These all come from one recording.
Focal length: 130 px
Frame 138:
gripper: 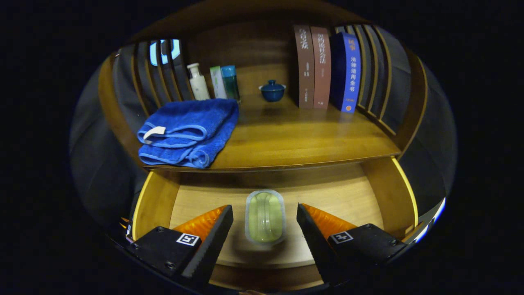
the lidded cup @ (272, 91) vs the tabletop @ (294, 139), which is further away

the lidded cup

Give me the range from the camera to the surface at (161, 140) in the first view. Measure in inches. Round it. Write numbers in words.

seven inches

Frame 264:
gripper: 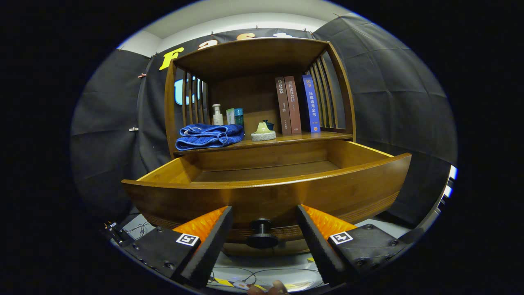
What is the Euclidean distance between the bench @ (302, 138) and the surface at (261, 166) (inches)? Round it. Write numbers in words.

eight inches

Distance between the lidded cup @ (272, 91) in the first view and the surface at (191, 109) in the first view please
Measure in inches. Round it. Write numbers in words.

eight inches

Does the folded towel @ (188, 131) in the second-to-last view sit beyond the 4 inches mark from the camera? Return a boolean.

true

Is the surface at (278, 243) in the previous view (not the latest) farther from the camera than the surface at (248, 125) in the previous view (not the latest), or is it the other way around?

the surface at (248, 125) in the previous view (not the latest)

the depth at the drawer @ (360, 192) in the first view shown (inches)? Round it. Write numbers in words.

nine inches

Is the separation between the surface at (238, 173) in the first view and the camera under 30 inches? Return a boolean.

true

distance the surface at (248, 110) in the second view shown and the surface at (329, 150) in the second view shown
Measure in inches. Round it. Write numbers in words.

eighteen inches

